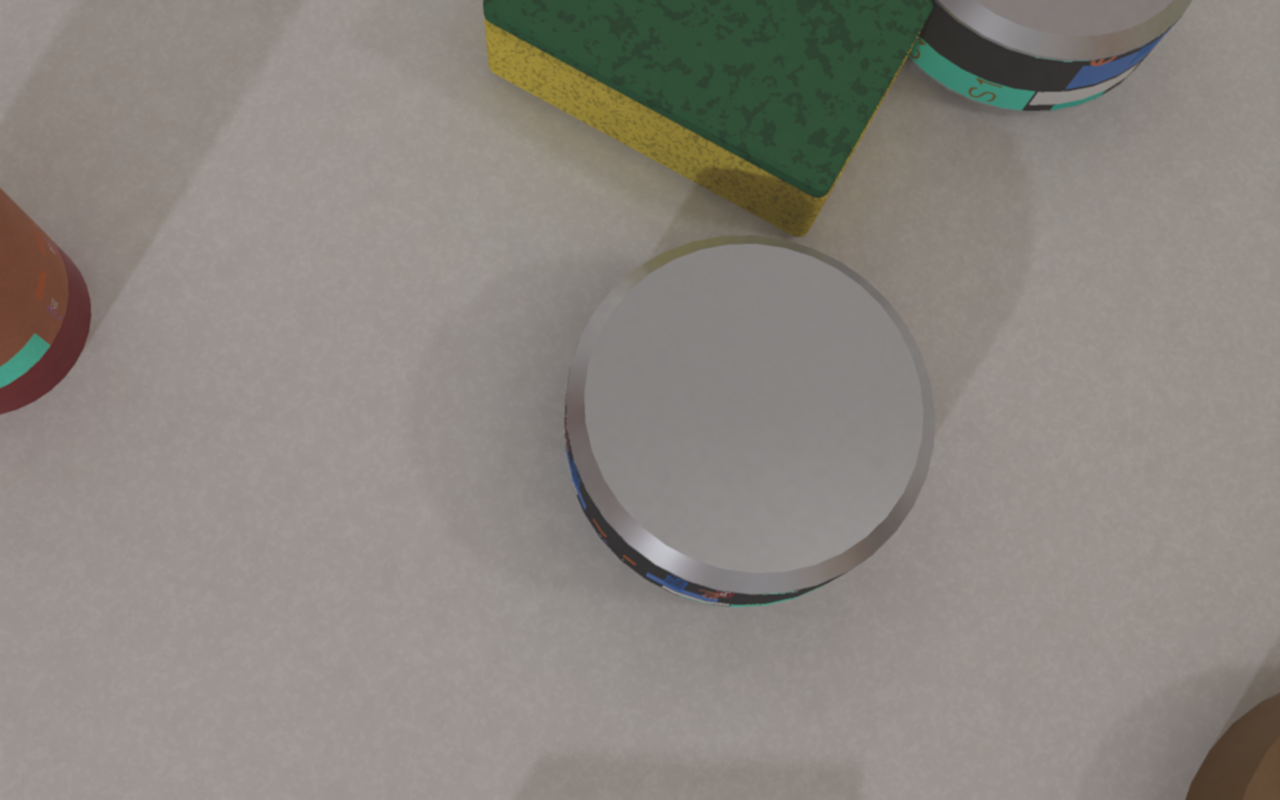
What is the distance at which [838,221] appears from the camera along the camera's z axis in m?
0.319

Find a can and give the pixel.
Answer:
(746, 420)

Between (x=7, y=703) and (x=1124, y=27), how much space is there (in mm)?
315

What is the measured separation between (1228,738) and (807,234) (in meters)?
0.162

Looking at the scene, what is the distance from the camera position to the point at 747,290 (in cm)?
27.4

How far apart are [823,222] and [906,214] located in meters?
0.023

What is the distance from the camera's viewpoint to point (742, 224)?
1.040 ft

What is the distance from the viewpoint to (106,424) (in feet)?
0.951

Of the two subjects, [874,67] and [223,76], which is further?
[223,76]

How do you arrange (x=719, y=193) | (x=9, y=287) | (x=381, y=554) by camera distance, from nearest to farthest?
1. (x=9, y=287)
2. (x=381, y=554)
3. (x=719, y=193)

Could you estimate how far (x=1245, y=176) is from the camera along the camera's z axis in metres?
0.332

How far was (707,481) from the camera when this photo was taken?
26.1 centimetres

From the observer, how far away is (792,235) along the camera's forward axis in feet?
1.033

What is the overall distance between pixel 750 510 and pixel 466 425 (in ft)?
0.259

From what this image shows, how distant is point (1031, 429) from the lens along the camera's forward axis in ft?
1.007

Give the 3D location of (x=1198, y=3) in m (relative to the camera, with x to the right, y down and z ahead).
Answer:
(0.163, -0.116, 0.347)

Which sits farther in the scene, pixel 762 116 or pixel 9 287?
pixel 762 116

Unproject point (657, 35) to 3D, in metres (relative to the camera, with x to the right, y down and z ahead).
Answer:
(0.004, -0.091, 0.296)
